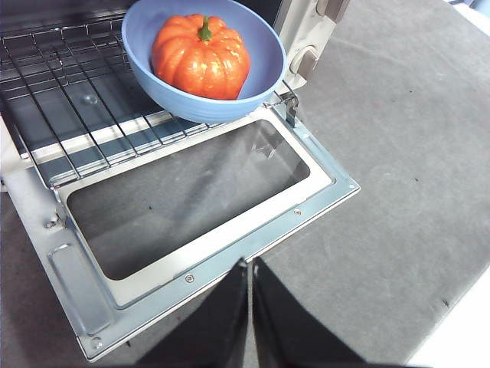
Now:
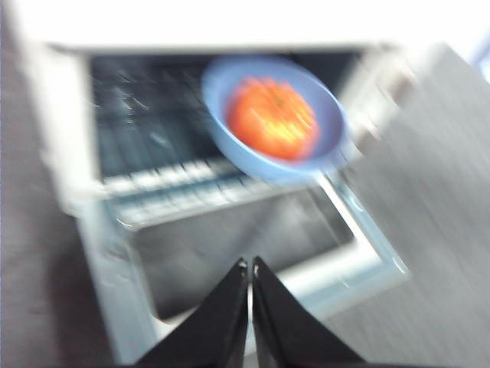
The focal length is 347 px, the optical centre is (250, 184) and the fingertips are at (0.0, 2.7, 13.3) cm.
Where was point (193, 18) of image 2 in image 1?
out of view
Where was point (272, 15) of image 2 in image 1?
out of view
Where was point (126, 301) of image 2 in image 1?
[74, 267]
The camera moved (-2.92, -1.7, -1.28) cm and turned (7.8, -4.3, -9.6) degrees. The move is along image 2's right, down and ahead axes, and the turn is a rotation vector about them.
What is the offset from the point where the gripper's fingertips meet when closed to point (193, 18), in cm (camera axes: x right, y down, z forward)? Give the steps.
Match in image 1: out of view, so can't triangulate
Depth by eye ≈ 22.2 cm
Right of the camera = (x − centre x) × depth / focal length = (193 − 250) × 22.2 / 347 = -3.6 cm
Down from the camera = (y − centre y) × depth / focal length = (18 − 184) × 22.2 / 347 = -10.6 cm
Offset = (right, down, depth) − fingertips = (-3.6, -10.6, 22.2) − (0.0, 2.7, 13.3) = (-3.6, -13.3, 8.9) cm
Would closing now pinch that exact spot? no
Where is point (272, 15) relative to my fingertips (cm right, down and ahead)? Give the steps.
Match in image 1: out of view, so can't triangulate
Depth by eye ≈ 25.4 cm
Right of the camera = (x − centre x) × depth / focal length = (272 − 250) × 25.4 / 347 = 1.6 cm
Down from the camera = (y − centre y) × depth / focal length = (15 − 184) × 25.4 / 347 = -12.4 cm
Offset = (right, down, depth) − fingertips = (1.6, -12.4, 25.4) − (0.0, 2.7, 13.3) = (1.6, -15.1, 12.1) cm
Would closing now pinch that exact spot? no
